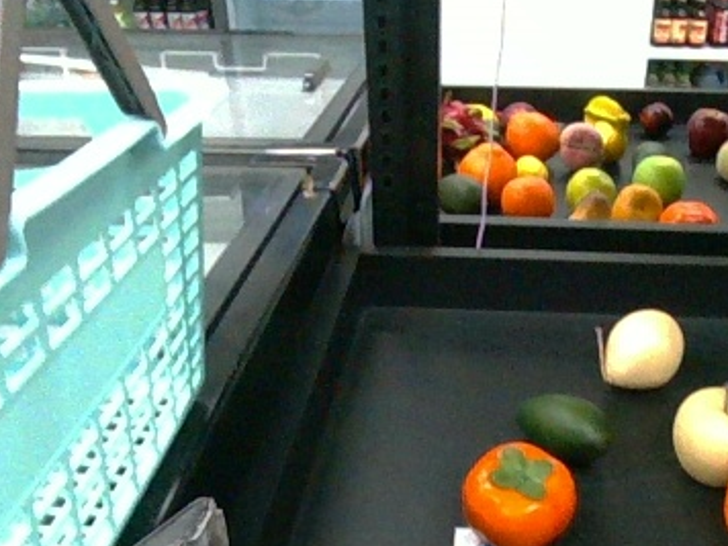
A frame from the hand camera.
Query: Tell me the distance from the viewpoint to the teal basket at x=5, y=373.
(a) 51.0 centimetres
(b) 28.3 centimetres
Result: (b)
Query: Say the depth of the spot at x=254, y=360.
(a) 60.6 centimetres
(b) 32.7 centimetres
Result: (a)
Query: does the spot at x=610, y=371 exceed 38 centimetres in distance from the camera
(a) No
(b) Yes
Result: (b)
